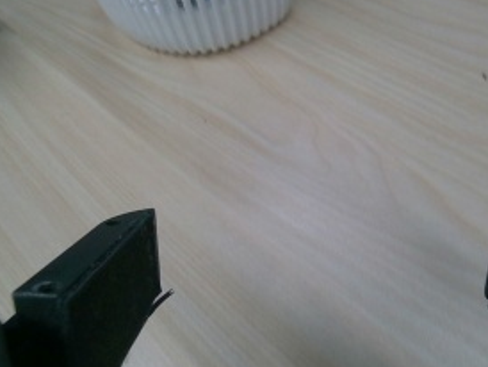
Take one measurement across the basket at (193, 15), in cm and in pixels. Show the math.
Actual size ≈ 11.0 cm
Edges: (111, 19), (282, 19)
Size in pixels = 282 − 111 = 171 px
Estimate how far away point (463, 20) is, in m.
0.246
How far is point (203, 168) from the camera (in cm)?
20.1
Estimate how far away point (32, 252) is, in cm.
18.3
